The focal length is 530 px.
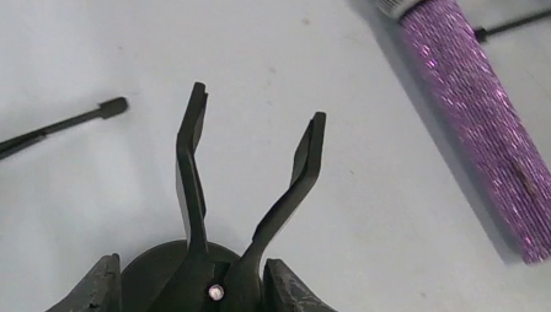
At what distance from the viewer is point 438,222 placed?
0.379 m

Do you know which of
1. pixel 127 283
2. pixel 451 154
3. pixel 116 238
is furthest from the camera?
pixel 451 154

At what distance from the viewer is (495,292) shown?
366mm

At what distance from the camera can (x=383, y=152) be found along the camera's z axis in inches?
15.46

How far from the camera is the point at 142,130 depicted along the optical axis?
39.2 centimetres

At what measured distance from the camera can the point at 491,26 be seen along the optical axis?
425mm

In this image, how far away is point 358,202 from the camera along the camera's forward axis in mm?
382

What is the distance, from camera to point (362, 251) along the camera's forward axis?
0.371 metres

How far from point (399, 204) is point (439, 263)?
4.8cm

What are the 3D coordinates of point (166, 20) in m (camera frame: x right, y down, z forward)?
(-0.087, -0.107, 0.420)

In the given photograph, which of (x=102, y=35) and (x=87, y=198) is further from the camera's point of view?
(x=102, y=35)

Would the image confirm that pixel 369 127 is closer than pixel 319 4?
Yes

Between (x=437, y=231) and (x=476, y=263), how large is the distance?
33 mm

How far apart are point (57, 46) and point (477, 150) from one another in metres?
0.320

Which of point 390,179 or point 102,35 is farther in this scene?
point 102,35

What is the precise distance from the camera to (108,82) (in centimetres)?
40.4

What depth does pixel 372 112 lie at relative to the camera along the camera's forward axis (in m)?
0.402

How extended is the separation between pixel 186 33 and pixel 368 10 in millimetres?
140

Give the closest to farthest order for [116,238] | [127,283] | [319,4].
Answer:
[127,283]
[116,238]
[319,4]

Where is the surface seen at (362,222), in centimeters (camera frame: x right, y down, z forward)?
(5.9, 4.7, 37.7)

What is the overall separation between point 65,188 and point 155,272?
0.348ft

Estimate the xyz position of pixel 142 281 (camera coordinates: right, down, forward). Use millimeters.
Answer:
(-86, 81, 328)

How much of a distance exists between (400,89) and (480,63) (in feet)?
0.185
